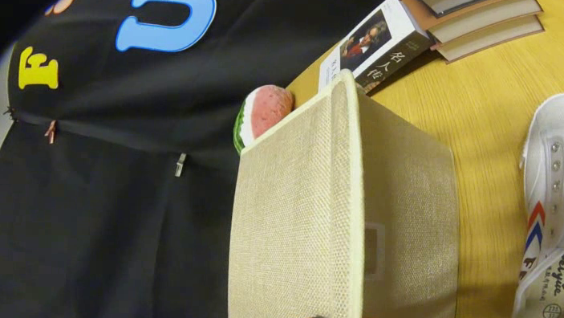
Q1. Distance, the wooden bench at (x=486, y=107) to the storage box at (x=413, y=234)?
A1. Approximately 21.2 cm.

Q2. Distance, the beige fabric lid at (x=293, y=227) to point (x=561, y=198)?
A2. Approximately 19.9 cm.

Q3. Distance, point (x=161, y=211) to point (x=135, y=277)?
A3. Approximately 32.7 cm.

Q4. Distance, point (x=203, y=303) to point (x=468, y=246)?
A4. Approximately 103.2 cm.

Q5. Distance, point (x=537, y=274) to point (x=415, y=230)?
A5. Approximately 10.1 cm.

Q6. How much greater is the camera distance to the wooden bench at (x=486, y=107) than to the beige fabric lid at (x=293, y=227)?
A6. Approximately 6.0 cm.

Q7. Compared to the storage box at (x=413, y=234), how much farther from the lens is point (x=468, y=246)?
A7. Approximately 4.2 cm.

